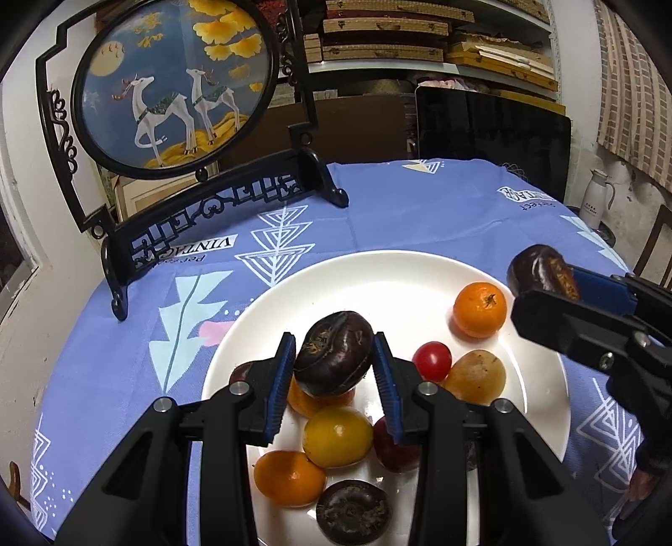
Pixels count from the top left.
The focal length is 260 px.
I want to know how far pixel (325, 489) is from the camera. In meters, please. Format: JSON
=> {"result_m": 0.112}
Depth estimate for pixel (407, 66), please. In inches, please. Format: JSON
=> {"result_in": 31.3}
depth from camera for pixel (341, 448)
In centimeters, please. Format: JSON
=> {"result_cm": 10.6}
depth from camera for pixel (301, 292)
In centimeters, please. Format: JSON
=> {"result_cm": 22.1}
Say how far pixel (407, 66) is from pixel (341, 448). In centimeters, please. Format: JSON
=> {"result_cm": 124.0}
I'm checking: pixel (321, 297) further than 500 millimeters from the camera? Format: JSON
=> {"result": false}
